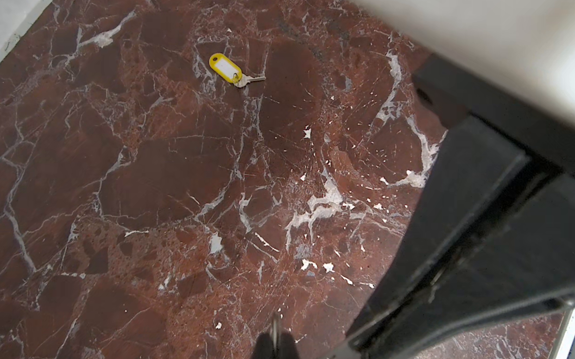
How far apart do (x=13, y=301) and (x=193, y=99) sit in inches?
11.33

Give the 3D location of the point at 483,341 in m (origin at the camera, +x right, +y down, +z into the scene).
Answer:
(0.193, 0.149, 0.317)

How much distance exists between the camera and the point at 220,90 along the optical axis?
0.38 metres

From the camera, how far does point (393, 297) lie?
98 mm

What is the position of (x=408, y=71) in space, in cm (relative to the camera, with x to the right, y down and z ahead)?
(14.7, -12.3, 38.2)

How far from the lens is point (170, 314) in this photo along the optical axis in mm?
328

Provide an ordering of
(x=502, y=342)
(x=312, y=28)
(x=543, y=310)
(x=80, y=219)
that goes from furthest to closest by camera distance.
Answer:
(x=312, y=28) > (x=80, y=219) > (x=502, y=342) > (x=543, y=310)

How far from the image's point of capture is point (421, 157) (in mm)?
358

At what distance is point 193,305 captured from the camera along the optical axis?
12.96 inches

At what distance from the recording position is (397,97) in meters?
0.38

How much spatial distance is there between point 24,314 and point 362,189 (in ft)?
1.28

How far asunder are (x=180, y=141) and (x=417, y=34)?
1.181ft

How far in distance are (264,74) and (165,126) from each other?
0.13 meters

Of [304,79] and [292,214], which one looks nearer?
[292,214]

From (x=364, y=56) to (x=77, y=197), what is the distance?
1.243 ft

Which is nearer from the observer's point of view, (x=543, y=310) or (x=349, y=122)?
(x=543, y=310)

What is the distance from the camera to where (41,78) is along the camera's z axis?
39.0 cm

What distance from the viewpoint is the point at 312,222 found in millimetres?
346

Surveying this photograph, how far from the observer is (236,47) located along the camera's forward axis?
1.292 ft

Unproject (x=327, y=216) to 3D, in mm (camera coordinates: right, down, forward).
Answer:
(44, 38, 347)

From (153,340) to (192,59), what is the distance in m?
0.31

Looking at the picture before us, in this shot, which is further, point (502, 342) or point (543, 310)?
point (502, 342)

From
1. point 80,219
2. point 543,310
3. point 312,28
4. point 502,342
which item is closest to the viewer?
point 543,310
